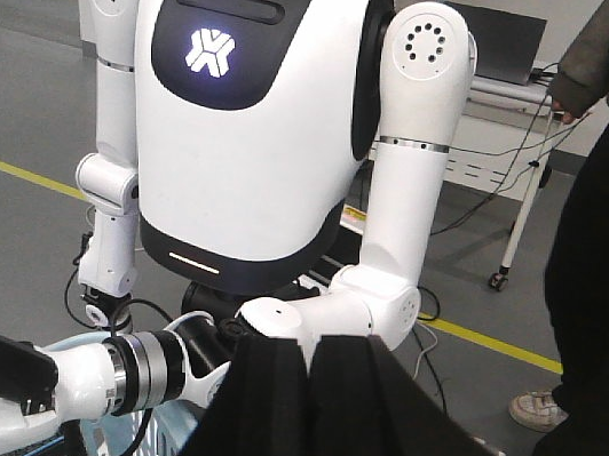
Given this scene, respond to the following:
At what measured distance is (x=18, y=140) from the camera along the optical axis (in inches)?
116.15

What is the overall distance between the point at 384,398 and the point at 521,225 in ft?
7.286

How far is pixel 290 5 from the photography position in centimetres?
61.3

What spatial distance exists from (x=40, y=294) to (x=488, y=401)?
4.978ft

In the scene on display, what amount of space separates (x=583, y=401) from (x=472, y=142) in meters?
1.165

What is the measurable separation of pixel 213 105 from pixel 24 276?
1.681 meters

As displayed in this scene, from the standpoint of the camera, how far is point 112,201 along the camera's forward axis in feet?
2.965

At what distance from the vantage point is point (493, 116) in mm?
2161

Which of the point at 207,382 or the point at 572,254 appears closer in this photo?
the point at 207,382

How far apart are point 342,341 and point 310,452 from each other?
4.1 cm

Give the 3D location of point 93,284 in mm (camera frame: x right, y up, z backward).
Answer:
(-375, -100, -1005)

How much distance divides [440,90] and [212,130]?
0.260m

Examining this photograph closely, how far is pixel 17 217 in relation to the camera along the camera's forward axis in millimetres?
2339

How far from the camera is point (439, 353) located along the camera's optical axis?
6.281 ft

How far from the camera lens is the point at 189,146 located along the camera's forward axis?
2.209 feet

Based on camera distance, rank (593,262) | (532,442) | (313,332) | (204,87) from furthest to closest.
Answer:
(532,442) → (593,262) → (204,87) → (313,332)

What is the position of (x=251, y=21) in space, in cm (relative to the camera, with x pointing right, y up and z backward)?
(-5.8, 22.7, -61.6)

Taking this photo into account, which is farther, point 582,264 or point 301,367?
point 582,264

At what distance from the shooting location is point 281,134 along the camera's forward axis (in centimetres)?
63.6

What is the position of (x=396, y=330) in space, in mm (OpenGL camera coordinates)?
(108, -121, -659)

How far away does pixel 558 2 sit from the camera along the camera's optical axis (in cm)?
296.5

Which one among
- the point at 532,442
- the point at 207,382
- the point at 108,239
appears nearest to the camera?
the point at 207,382

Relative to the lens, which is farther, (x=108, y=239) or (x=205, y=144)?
(x=108, y=239)
